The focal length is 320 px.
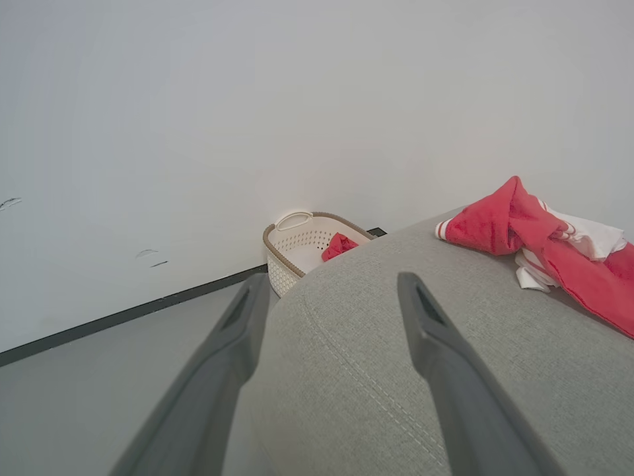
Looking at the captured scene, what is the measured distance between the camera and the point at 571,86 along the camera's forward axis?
1.975 ft

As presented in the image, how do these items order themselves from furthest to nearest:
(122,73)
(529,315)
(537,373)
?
(122,73) > (529,315) > (537,373)

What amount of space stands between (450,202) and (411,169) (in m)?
0.160

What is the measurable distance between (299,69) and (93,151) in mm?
373

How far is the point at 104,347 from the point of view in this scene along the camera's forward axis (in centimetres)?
59.2

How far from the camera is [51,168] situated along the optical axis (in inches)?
18.92

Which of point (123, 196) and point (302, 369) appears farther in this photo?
point (123, 196)

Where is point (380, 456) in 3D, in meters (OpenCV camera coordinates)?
(0.046, 0.160, 0.224)

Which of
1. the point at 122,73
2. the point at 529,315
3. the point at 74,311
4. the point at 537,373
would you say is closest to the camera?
the point at 537,373

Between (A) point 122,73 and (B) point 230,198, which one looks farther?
(B) point 230,198

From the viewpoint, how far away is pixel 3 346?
55.4 centimetres

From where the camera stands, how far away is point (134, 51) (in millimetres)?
464

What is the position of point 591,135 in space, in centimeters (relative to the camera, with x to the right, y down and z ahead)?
(53.6, -20.2, 59.1)

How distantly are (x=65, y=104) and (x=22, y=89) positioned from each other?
1.85 inches

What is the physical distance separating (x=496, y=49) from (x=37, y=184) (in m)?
0.896

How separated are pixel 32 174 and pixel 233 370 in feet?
1.839

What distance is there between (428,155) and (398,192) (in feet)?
0.510

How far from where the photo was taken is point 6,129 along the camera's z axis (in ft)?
1.406

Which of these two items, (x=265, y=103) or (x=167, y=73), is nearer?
(x=167, y=73)

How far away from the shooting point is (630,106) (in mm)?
535

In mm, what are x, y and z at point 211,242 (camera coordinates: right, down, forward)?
(-226, 11, 710)

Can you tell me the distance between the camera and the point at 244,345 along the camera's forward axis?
0.262ft

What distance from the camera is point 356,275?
351mm
